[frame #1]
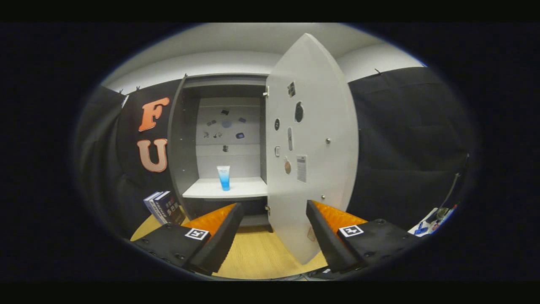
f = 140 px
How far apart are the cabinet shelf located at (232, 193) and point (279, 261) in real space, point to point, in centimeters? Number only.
38.8
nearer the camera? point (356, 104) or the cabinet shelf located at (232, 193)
cabinet shelf located at (232, 193)
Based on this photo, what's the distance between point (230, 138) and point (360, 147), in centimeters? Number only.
101.3
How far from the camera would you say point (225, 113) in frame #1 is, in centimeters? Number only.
69.7
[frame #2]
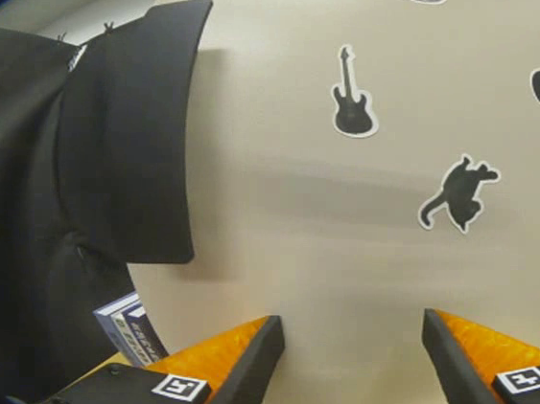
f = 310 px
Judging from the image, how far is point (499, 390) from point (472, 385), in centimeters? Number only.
1.1
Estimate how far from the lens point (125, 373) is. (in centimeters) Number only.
8.1
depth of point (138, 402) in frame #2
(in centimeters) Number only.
6.5
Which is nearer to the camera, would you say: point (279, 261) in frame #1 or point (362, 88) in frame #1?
point (279, 261) in frame #1
